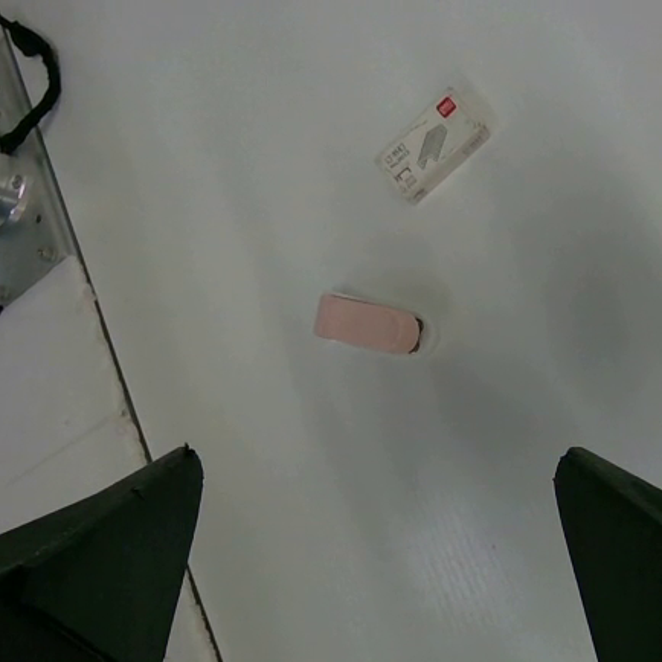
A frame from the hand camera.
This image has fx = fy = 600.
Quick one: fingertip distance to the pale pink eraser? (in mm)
Around 168 millimeters.

